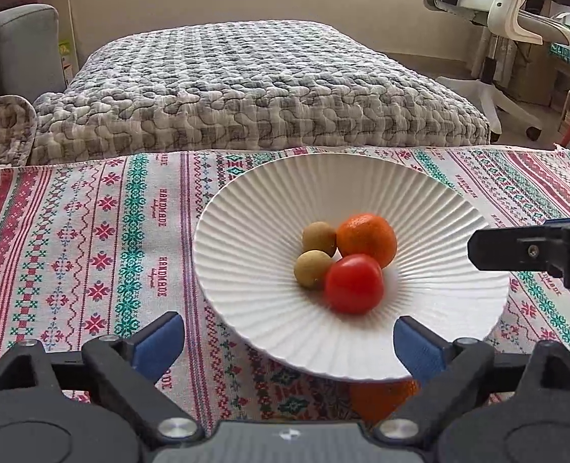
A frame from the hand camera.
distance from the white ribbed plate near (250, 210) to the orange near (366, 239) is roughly 9 centimetres
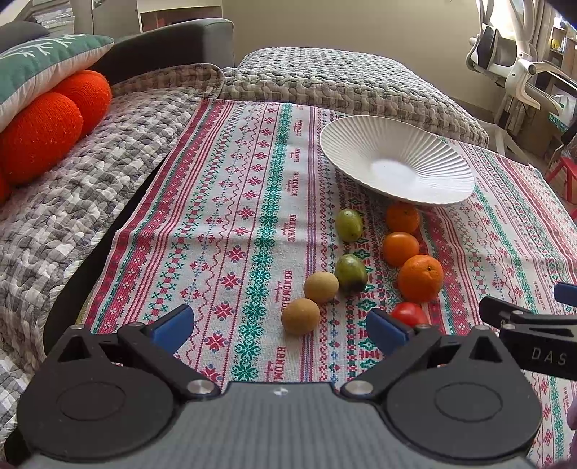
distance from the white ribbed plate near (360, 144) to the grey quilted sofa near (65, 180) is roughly 40 centimetres
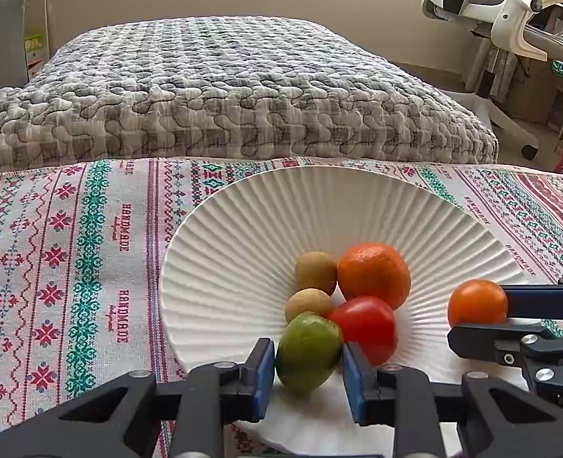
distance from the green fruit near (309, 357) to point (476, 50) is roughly 227 centimetres
